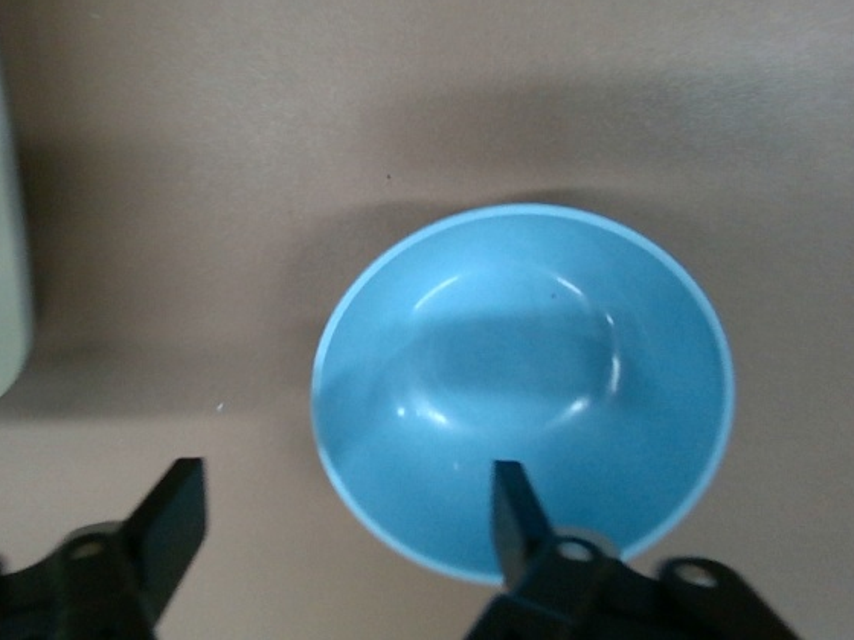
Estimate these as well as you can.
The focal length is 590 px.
Prompt: vertical gripper-frame offset to the blue bowl at [529, 334]?
Response: 3.7 centimetres up

Prompt: How deep is the blue bowl at [529, 334] relative to the fingertips, in the gripper's pointing direction?
Response: Approx. 5.9 centimetres

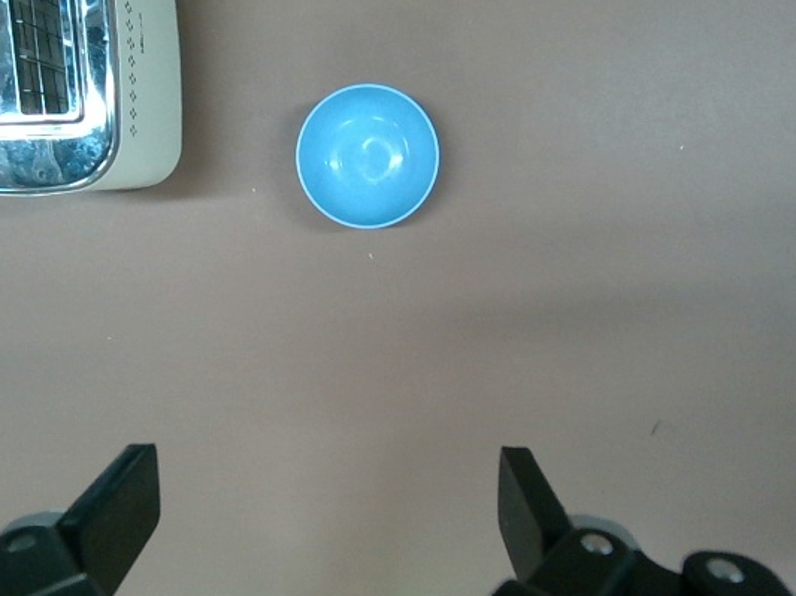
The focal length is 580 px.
Prompt: vertical gripper-frame offset to the blue bowl at [368, 145]?
Response: 14.1 centimetres up

Prompt: How deep is the blue bowl at [368, 145] relative to the fingertips, in the gripper's pointing direction?
Response: Approx. 41.6 centimetres

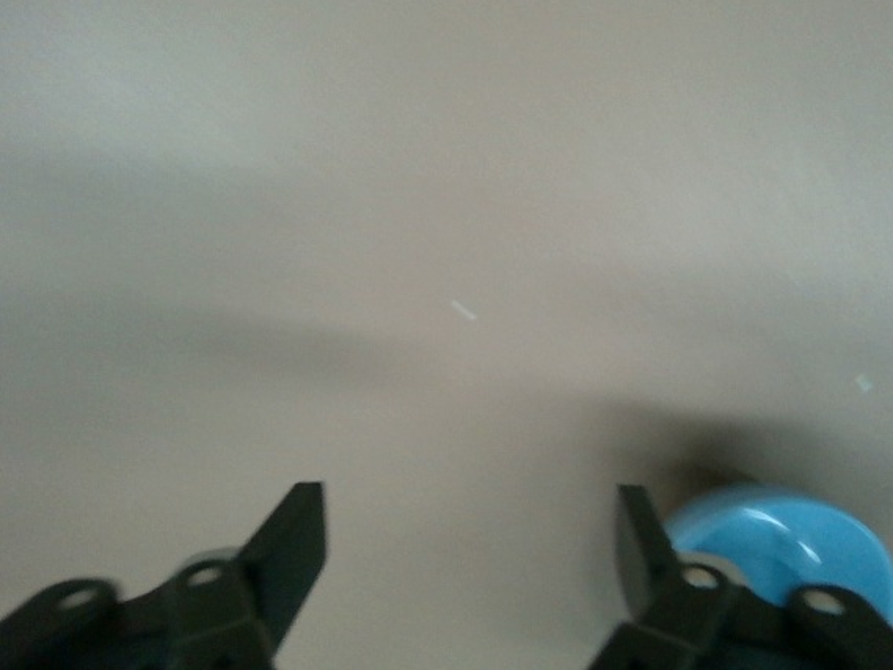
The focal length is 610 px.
Prompt: vertical gripper-frame offset to the blue bowl at [790, 540]?
Response: 7.5 centimetres down

Prompt: How deep is the blue bowl at [790, 540] relative to the fingertips, in the gripper's pointing direction?
Response: Approx. 14.2 centimetres

